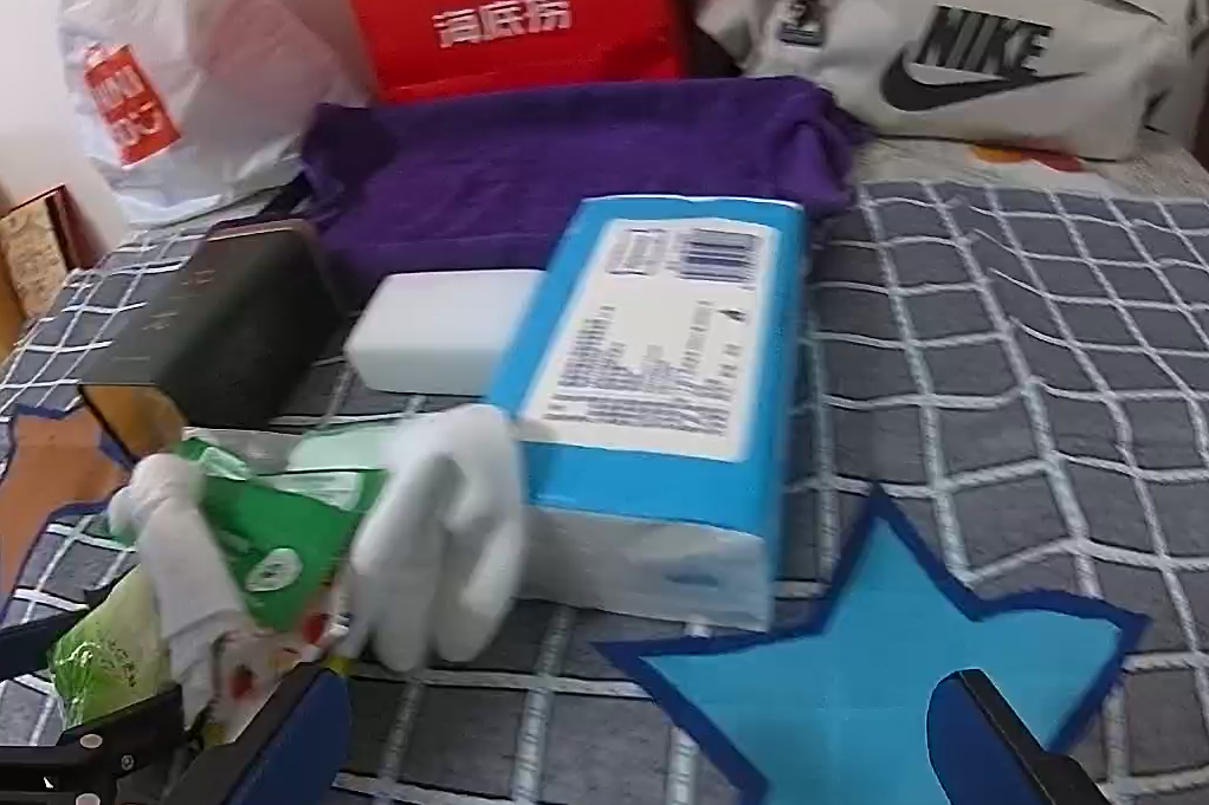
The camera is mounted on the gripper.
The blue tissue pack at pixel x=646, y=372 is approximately 9cm in width.
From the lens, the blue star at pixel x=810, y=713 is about 19cm away.
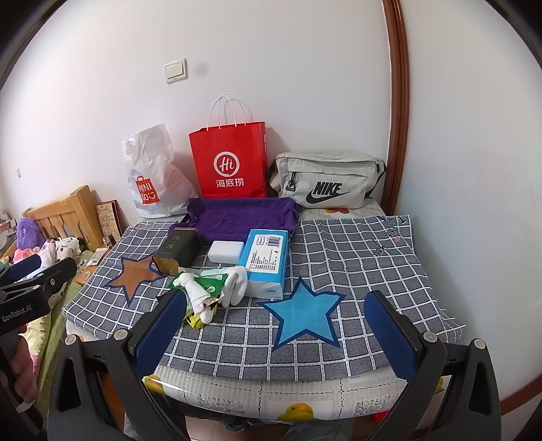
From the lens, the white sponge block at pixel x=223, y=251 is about 48cm away.
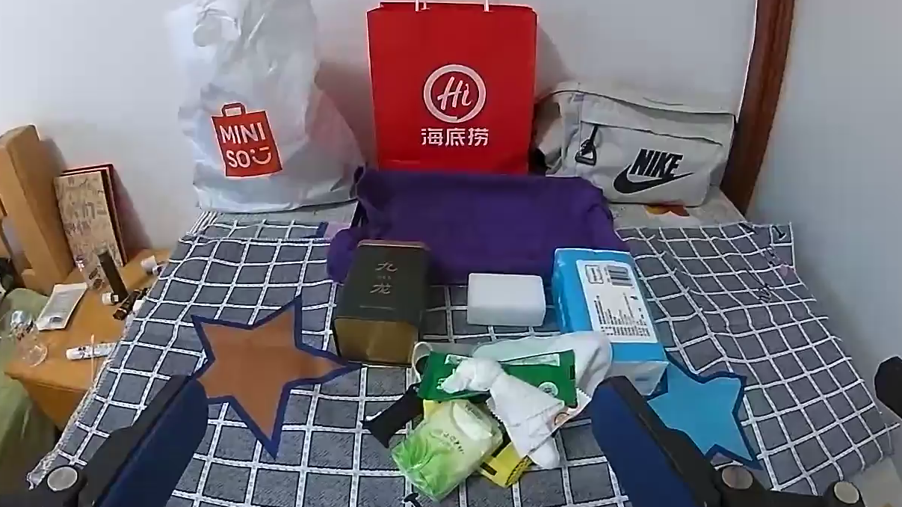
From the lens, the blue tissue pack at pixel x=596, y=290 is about 43cm away.
